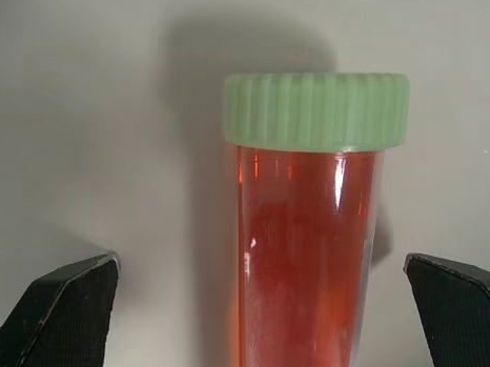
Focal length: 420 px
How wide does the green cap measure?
Close to 0.013 metres.

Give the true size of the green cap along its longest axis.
Around 0.035 metres, longest side.

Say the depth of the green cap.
It's about 0.071 metres away.

